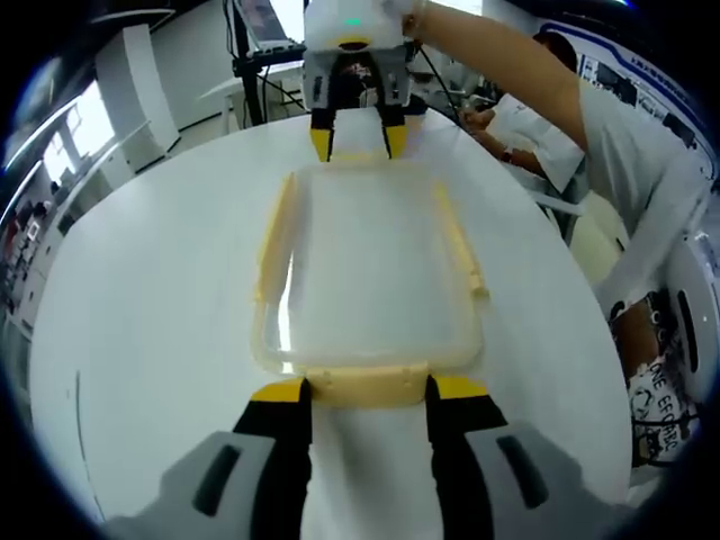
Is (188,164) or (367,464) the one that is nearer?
(367,464)

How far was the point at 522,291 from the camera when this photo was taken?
0.496 feet

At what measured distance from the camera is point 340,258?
0.17 metres

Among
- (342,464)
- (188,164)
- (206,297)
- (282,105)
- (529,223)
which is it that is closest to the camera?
(342,464)

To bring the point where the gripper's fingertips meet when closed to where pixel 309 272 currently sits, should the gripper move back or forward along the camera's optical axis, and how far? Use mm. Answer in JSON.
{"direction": "forward", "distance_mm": 43}

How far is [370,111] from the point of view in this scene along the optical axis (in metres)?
0.36

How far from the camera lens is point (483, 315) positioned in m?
0.14

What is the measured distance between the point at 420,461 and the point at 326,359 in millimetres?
82

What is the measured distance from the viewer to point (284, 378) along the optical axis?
124mm

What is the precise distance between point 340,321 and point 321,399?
2.04 inches

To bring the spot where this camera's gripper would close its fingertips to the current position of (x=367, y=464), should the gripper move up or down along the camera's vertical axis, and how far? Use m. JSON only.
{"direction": "down", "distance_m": 0.054}

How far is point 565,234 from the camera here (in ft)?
2.00

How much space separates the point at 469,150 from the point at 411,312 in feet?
0.84

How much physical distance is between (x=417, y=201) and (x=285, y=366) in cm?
17.3

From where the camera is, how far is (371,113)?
35.9 centimetres

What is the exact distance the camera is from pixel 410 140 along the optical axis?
0.29 m

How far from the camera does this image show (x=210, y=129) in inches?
102.68

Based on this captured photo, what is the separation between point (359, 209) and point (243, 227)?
108mm

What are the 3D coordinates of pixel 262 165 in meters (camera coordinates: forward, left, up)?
(0.260, 0.130, 0.130)

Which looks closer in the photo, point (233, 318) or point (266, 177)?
point (233, 318)

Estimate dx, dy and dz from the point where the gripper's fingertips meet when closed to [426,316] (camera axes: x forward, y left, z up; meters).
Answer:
(0.021, -0.042, 0.020)

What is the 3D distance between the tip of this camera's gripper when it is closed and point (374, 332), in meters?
0.02

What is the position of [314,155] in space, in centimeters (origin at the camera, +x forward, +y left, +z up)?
(26.4, 6.2, 13.9)

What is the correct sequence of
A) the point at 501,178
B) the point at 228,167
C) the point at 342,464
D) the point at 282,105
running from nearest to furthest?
the point at 342,464 < the point at 501,178 < the point at 228,167 < the point at 282,105

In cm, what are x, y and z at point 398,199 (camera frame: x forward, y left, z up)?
(21.0, -3.1, 6.3)

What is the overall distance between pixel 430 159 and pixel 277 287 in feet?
0.73
